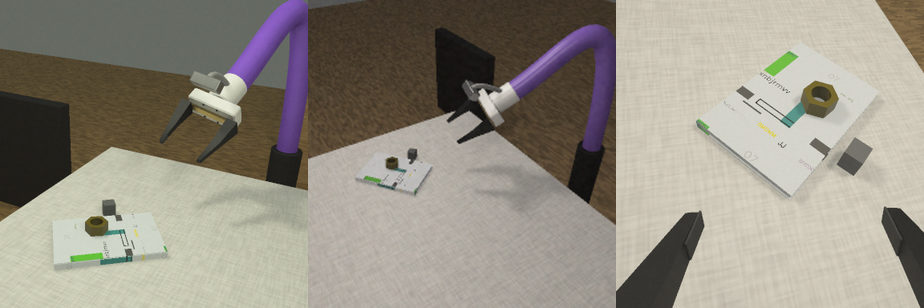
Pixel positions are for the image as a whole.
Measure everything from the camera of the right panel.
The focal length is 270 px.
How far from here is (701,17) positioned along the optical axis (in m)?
0.425

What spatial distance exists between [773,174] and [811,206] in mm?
53

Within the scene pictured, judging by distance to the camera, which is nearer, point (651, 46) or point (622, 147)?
point (622, 147)

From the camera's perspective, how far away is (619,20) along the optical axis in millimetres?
403

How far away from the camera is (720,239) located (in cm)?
26.0

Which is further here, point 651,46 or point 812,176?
point 651,46

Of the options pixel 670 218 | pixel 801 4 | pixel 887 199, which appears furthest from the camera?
pixel 801 4

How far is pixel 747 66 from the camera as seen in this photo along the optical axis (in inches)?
14.94

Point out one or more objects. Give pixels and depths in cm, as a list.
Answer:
- nut (820, 93): 33.7 cm
- block (854, 157): 28.4 cm
- book (781, 120): 32.1 cm

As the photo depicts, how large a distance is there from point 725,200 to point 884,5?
205.4 centimetres

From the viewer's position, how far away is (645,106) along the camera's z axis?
33.1cm

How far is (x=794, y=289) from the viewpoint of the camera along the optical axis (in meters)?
0.243

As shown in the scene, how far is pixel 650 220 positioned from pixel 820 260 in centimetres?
16.7

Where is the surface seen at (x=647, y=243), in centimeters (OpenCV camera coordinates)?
(-11.1, 8.2, 25.4)

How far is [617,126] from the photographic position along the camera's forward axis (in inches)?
12.35

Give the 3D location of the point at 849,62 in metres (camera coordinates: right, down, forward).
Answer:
(0.121, -0.140, 0.405)

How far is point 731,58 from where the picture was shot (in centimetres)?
38.5

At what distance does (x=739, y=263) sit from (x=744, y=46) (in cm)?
30.1
